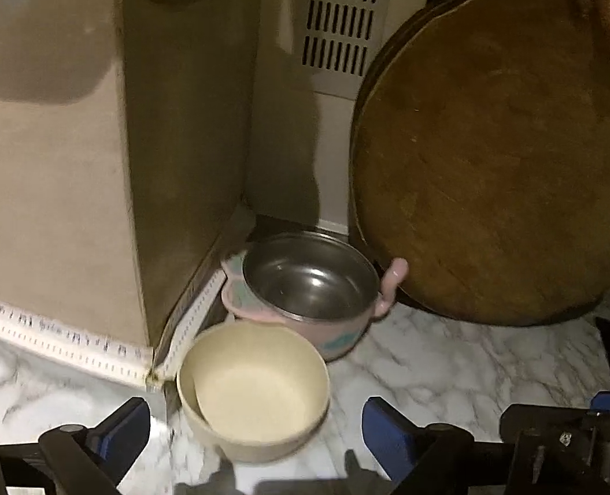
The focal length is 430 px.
What's the z-distance of the surface at <575, 21> from the camera?
[A] 25.5 centimeters [B] 17.3 centimeters
[A]

Is the surface at <9, 114> nearer to the point the photo was taken from than the surface at <68, 349>?
[A] Yes [B] No
[A]

The surface at <421, 185>: how much farther than the surface at <67, 70>?
[A] 37.9 centimeters [B] 19.3 centimeters [C] 74.5 centimeters
[B]

Please tell me whether the surface at <313, 13> or the surface at <90, 309> is farther from the camera.
[A] the surface at <313, 13> [B] the surface at <90, 309>
[A]

Let me check the distance from the surface at <68, 349> to the surface at <313, 13>.
[A] 67.1 centimeters [B] 35.2 centimeters
[B]

How far is it from the surface at <90, 309> over to the surface at <9, 114>?
[A] 9.0 centimeters [B] 14.4 centimeters
[B]

The surface at <421, 185> is how far from the surface at <575, 21>?
[A] 59.4 centimeters [B] 34.6 centimeters [C] 102.2 centimeters [D] 20.1 centimeters
[D]

